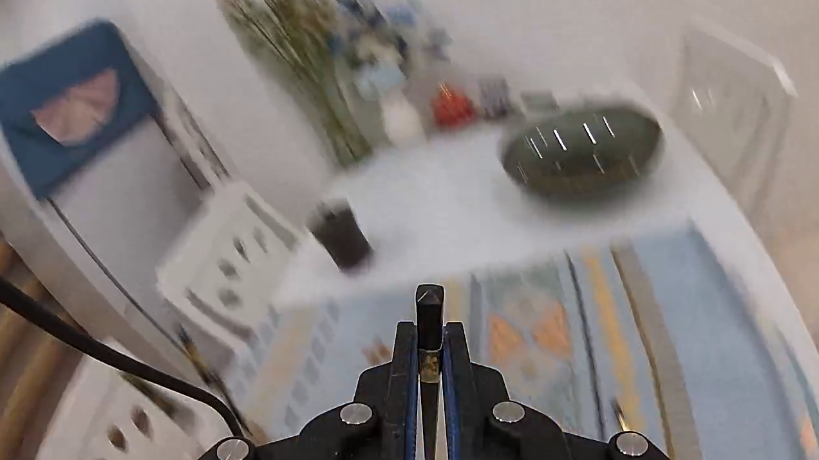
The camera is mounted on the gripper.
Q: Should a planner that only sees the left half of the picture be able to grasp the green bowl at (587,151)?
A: No.
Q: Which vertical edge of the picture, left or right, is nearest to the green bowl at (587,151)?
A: Right.
